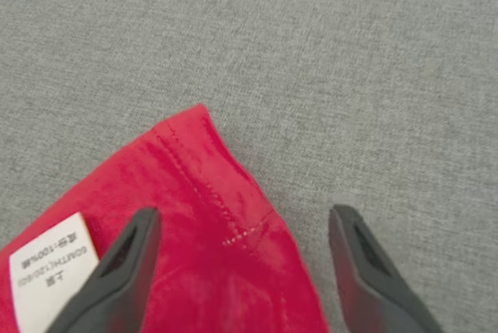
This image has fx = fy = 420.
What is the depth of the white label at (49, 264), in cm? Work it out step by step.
Real span ≈ 3.2 cm
Edges: (14, 310), (85, 221)
Apparent span = √((85 - 14)² + (310 - 221)²) = 114 px
Depth = focal length · real span / apparent span = 420 · 3.2 / 114 = 11.8 cm
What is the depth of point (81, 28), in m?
0.189
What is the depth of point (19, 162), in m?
0.161
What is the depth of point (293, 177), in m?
0.137
